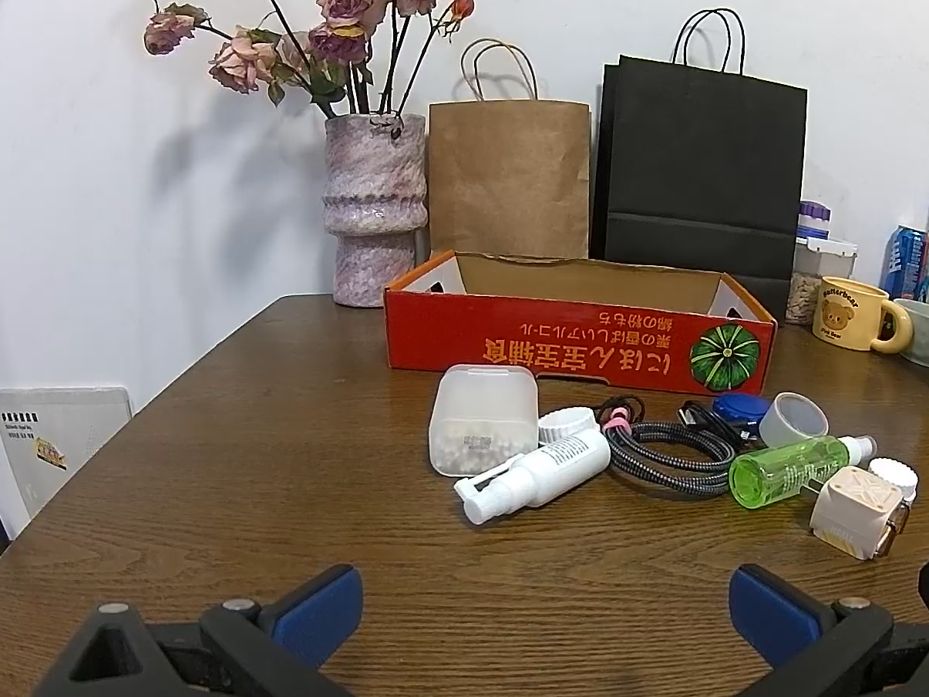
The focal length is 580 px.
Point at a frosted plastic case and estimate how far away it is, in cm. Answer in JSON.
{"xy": [483, 422], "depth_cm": 33.0}
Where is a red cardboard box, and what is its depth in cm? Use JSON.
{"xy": [621, 324], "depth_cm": 45.7}
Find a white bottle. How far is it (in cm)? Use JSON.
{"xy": [535, 478], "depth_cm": 30.2}
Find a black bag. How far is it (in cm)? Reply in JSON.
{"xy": [698, 182], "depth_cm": 64.1}
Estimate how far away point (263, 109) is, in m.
0.655
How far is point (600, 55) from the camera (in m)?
0.659
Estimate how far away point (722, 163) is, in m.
0.632
